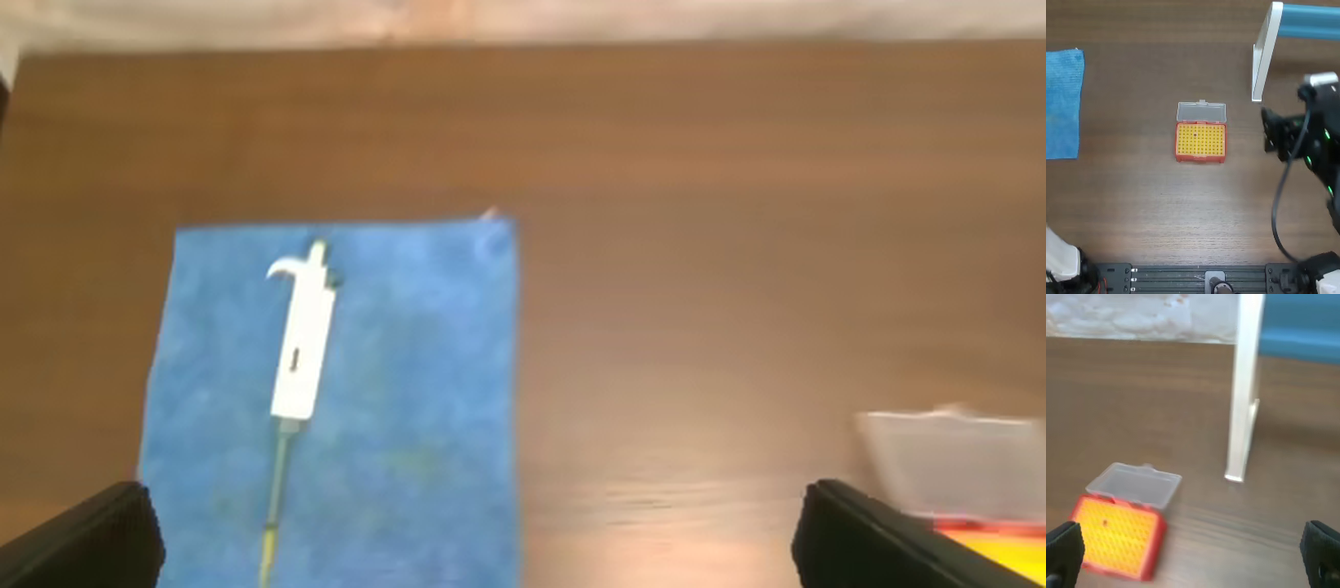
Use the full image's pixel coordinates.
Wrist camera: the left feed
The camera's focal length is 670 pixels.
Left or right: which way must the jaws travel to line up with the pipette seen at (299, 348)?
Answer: Left, judging by the image.
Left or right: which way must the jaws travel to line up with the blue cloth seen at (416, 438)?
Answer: Left, judging by the image.
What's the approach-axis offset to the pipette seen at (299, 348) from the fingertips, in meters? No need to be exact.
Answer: 0.36 m from the fingertips.
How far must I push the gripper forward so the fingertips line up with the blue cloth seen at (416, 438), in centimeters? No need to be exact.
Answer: Something like 33 cm.
